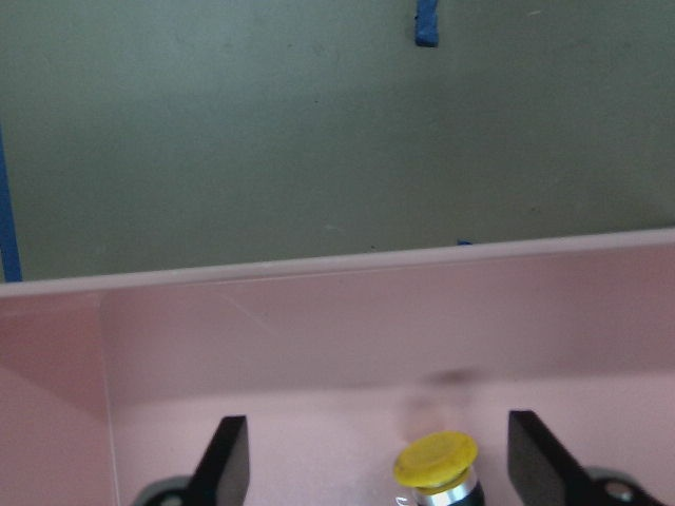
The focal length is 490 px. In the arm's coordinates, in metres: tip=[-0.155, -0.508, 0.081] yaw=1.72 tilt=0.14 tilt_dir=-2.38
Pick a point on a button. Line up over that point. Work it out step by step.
Button: pixel (434, 461)
Spot straight below the gripper: (379, 376)
Error right in the picture: about 0.023 m
Error up in the picture: about -0.031 m
Picture right, in the arm's axes = (cos(yaw), sin(yaw)) = (cos(1.72), sin(1.72)) = (-0.149, 0.989)
Picture up, in the arm's axes = (-sin(yaw), cos(yaw)) = (-0.989, -0.149)
Move = error right * picture right + error up * picture up = 0.023 * (-0.149, 0.989) + (-0.031) * (-0.989, -0.149) = (0.027, 0.027) m
Goal = tip + move = (-0.155, -0.508) + (0.027, 0.027) = (-0.128, -0.481) m
Length of the move = sqrt(0.027^2 + 0.027^2) = 0.038 m
Lined up to begin with (within 0.02 m)? 0.038 >= 0.02, so no
